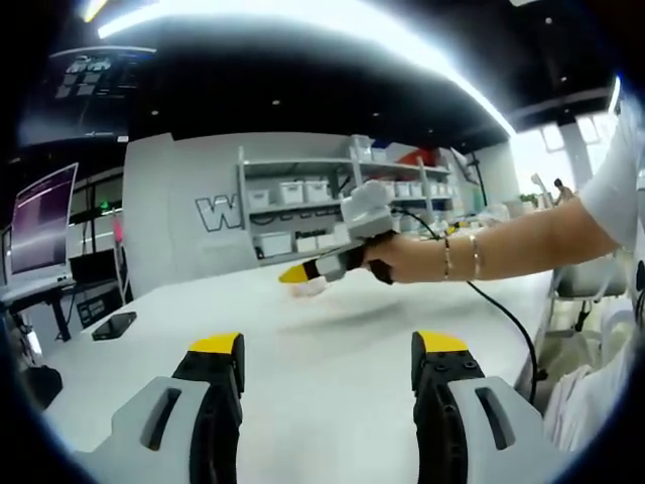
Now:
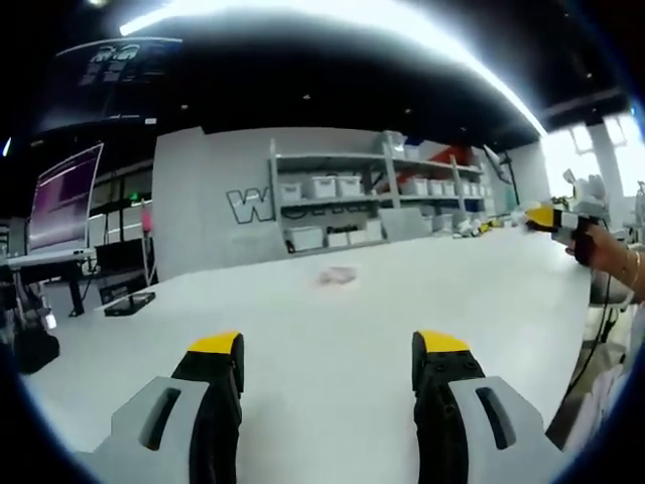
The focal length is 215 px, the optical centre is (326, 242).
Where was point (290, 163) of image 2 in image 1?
[258, 170]
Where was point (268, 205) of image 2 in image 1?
[237, 211]
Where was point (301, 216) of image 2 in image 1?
[270, 221]
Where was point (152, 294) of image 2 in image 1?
[133, 314]
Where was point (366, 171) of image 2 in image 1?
[333, 175]
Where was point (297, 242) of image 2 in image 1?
[267, 248]
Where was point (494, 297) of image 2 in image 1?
[454, 304]
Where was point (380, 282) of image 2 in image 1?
[349, 291]
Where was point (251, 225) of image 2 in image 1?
[220, 232]
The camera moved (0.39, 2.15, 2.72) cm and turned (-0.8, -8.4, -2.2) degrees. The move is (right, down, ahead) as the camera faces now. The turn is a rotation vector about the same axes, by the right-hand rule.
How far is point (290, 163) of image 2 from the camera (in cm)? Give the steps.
Match in image 1: (258, 170)
Lens distortion: small
With the camera's turn undone = (258, 170) rotated by (0.8, 8.4, 2.2) degrees = (294, 167)
Shift in x = 294 - 290 = 4 px, too small to triangulate
Depth by eye ~ 260.2 cm
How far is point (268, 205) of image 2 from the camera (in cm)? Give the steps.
Match in image 1: (237, 211)
Lens distortion: too large to triangulate
Depth by eye ~ 291.2 cm
